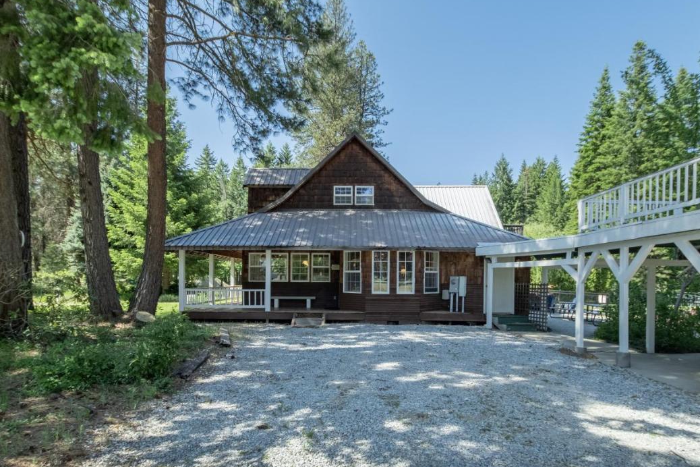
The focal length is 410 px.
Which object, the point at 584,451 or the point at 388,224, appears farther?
the point at 388,224

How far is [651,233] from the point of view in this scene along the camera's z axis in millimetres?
6991

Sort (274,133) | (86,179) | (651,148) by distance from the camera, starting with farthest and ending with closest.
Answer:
(651,148), (274,133), (86,179)

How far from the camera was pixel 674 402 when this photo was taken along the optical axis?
20.1 feet

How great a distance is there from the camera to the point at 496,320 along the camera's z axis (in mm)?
13943

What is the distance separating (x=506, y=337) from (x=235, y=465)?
9.48 metres

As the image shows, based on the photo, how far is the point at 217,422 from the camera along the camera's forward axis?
15.6 feet

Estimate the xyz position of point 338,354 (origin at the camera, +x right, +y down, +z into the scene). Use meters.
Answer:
(-0.28, 2.55, 8.67)

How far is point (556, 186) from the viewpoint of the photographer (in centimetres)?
5761

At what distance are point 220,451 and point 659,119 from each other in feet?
53.8

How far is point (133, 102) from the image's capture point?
647cm

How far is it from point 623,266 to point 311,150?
27.5 meters

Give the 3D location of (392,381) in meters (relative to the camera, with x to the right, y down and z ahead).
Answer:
(0.67, 2.38, 6.69)

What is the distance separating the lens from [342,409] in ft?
17.5

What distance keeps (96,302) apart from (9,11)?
20.6ft

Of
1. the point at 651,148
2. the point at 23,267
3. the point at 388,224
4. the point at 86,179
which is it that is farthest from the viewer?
the point at 651,148

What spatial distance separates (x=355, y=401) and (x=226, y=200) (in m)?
45.9

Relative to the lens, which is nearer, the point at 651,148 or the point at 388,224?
the point at 388,224

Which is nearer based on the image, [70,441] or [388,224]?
[70,441]

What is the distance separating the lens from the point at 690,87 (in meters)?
13.3

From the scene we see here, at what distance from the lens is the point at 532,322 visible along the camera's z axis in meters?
14.2

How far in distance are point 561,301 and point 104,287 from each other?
23.4 metres

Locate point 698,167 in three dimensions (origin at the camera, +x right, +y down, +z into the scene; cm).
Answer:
(1186, -226, 1470)
